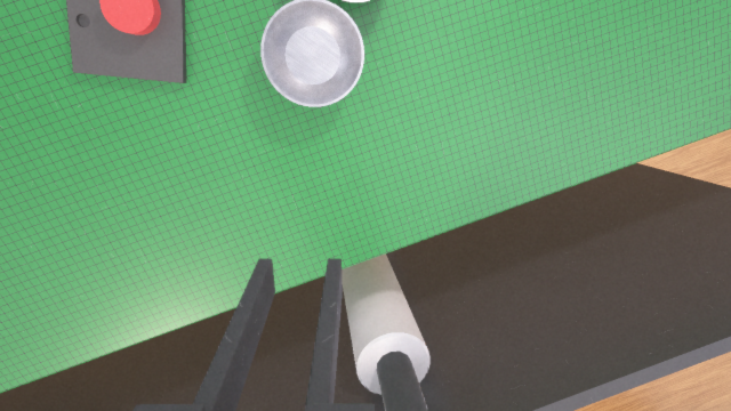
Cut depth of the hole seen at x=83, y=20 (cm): 0.5
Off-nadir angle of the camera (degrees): 19
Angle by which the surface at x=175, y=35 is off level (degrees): 0
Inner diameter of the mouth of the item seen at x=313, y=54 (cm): 8.5
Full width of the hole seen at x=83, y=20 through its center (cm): 1.1
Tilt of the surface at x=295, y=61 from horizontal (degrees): 0
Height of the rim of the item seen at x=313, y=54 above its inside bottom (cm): 3.2
